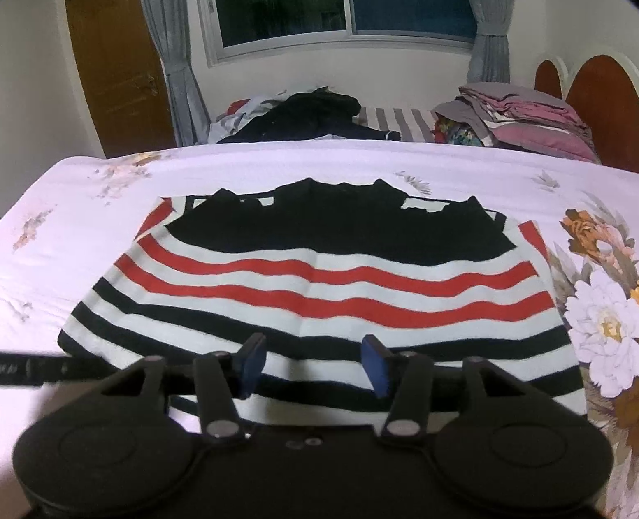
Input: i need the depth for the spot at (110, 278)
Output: 26.0 centimeters
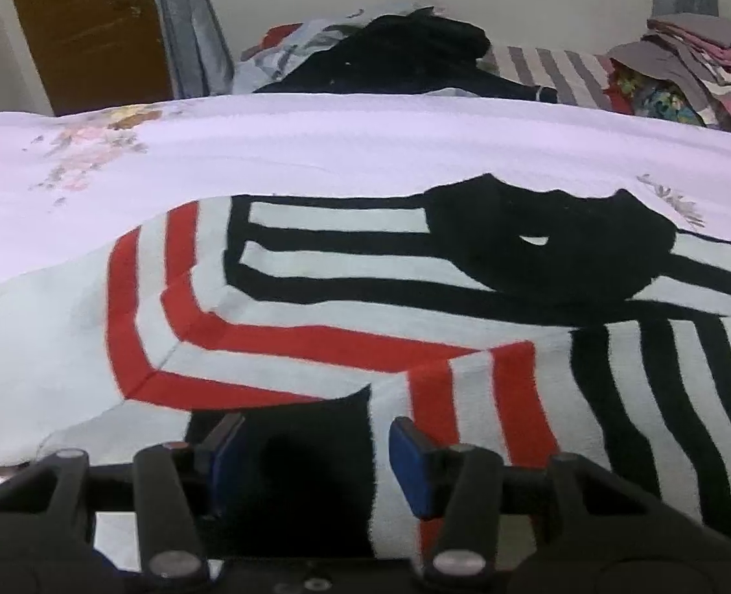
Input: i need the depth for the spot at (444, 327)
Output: 22.7 centimeters
